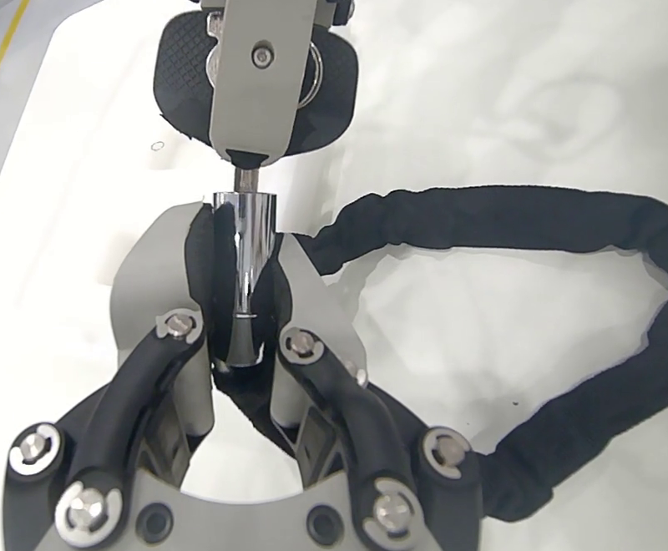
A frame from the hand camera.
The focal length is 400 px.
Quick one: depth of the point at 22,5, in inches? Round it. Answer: 80
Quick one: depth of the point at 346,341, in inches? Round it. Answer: 4
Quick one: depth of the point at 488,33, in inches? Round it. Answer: 12
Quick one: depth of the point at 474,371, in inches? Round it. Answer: 8
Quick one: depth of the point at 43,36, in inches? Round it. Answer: 70
